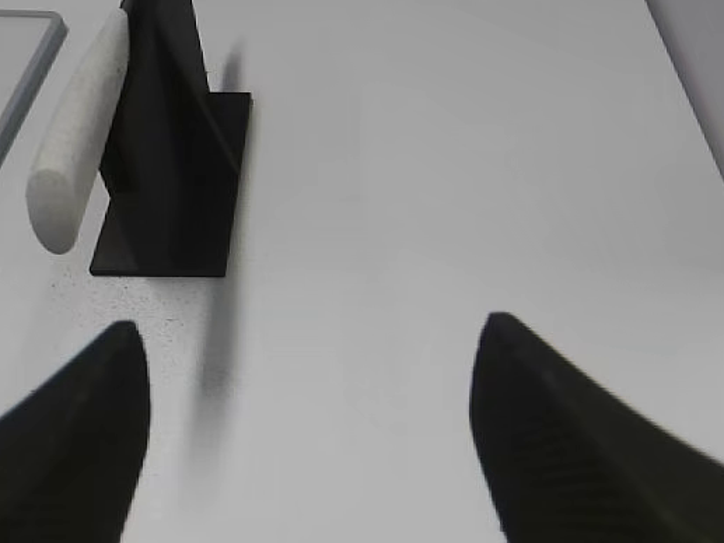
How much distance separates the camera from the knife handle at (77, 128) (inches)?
I'd estimate 10.5in.
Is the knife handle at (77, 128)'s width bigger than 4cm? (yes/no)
no
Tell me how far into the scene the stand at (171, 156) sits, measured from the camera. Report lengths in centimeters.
Close to 38.3cm.
